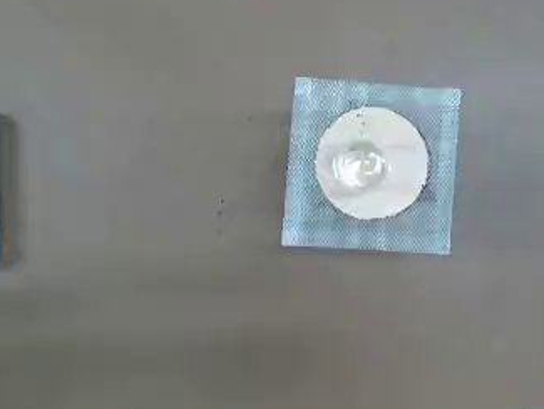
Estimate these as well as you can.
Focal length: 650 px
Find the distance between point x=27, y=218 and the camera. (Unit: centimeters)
65.3
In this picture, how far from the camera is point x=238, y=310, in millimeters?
627
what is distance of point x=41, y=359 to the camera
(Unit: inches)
25.9
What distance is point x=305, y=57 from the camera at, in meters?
0.608
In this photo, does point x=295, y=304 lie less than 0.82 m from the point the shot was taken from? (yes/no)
Yes.
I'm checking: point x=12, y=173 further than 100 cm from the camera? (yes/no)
No.
